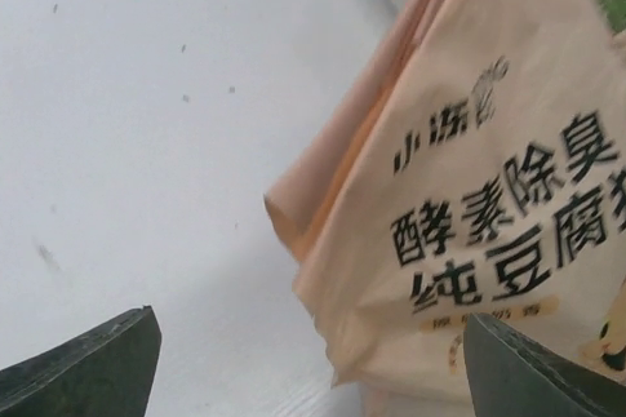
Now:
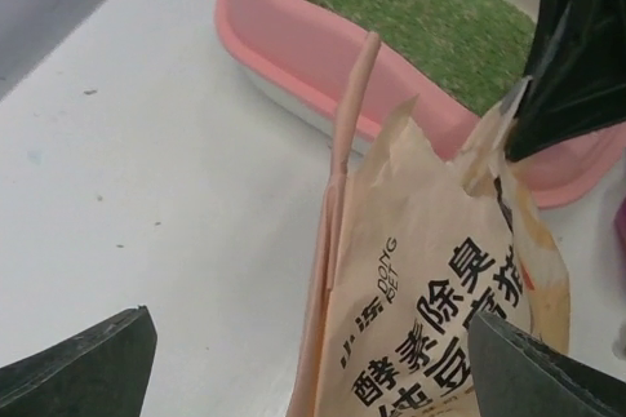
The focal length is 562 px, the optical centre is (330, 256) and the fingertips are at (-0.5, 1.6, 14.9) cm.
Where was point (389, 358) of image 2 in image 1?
[450, 206]
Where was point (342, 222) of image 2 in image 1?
out of view
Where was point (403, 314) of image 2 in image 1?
[486, 158]
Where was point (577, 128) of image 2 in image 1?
out of view
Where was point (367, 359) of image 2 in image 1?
[423, 193]
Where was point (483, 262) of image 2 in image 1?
[602, 153]
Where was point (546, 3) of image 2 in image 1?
out of view
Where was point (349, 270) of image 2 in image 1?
[445, 43]
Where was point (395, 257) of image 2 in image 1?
[501, 85]
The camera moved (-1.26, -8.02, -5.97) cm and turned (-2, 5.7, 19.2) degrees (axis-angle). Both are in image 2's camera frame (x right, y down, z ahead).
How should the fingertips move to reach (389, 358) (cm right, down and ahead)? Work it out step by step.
Match in image 1: (450, 206)
Lens distortion: small
Without the rotation = (450, 206) rotated by (2, -5.7, -19.2) degrees = (368, 160)
Parallax in y = 160 − 358 = -198 px
Pixels from centre = 160 − 256 = -96 px
Depth = (focal length × move down − pixels from centre × move ahead) ÷ parallax = (562 × (-8.02) − (-96) × (-5.97)) ÷ (-198) = (-4507.24 − 573.12) ÷ (-198) = -5080.36 ÷ (-198) = 25.7 cm
Right of the camera = (x − centre x) × depth ÷ focal length = (389 − 330) × 25.7 ÷ 562 = 2.7 cm
Down from the camera = (y − centre y) × depth ÷ focal length = (358 − 256) × 25.7 ÷ 562 = 4.7 cm
Offset = (right, down, depth) − fingertips = (2.7, 4.7, 25.7) − (-0.5, 1.6, 14.9) = (3.2, 3.1, 10.8) cm
Between the fingers? no
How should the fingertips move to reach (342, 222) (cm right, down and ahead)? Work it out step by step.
Match in image 1: out of view, so can't triangulate
Depth ≈ 22.3 cm
Right of the camera = (x − centre x) × depth ÷ focal length = (342 − 330) × 22.3 ÷ 562 = 0.5 cm
Down from the camera = (y − centre y) × depth ÷ focal length = (222 − 256) × 22.3 ÷ 562 = -1.3 cm
Offset = (right, down, depth) − fingertips = (0.5, -1.3, 22.3) − (-0.5, 1.6, 14.9) = (1.0, -2.9, 7.4) cm
Between the fingers? no
